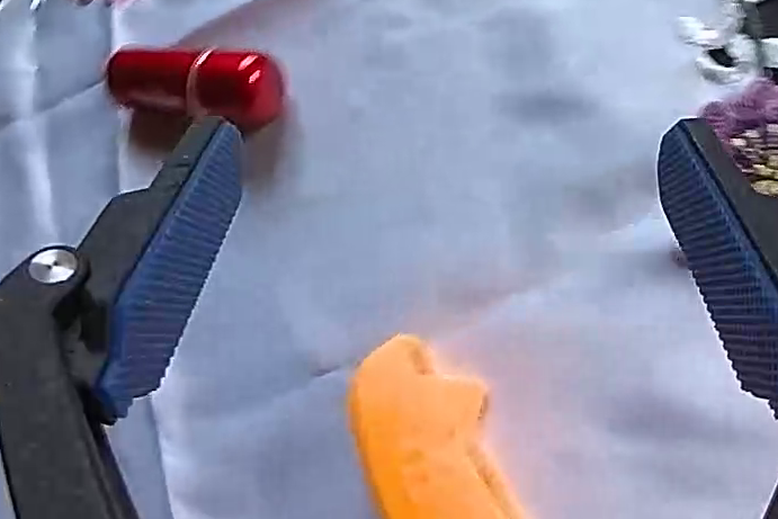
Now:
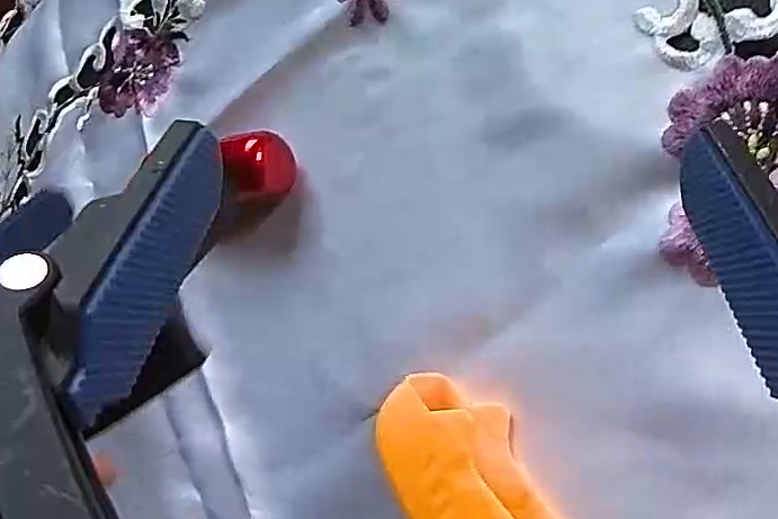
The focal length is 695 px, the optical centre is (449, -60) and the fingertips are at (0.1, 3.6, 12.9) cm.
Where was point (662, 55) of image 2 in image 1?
[698, 65]
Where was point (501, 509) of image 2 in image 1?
[482, 488]
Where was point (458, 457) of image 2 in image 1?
[443, 428]
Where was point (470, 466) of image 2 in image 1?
[455, 439]
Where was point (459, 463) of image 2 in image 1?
[444, 435]
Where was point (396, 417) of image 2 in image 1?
[379, 377]
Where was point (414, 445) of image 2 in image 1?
[395, 410]
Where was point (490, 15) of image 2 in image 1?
out of view
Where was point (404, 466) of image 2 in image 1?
[380, 431]
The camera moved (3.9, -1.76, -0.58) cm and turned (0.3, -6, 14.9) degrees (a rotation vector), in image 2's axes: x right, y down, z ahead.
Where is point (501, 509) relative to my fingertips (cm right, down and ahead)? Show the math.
In image 1: (482, 488)
Lens distortion: too large to triangulate
Depth by eye ≈ 12.2 cm
Right of the camera ≈ 1.2 cm
Down from the camera ≈ 13.4 cm
Offset = (right, down, depth) - fingertips = (1.2, 13.4, 12.2) - (0.1, 3.6, 12.9) = (1.1, 9.8, -0.7) cm
Between the fingers? no
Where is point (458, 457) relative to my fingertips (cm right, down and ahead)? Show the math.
In image 1: (443, 428)
Lens distortion: too large to triangulate
Depth by eye ≈ 13.3 cm
Right of the camera ≈ 0.2 cm
Down from the camera ≈ 12.4 cm
Offset = (right, down, depth) - fingertips = (0.2, 12.4, 13.3) - (0.1, 3.6, 12.9) = (0.1, 8.8, 0.4) cm
Between the fingers? no
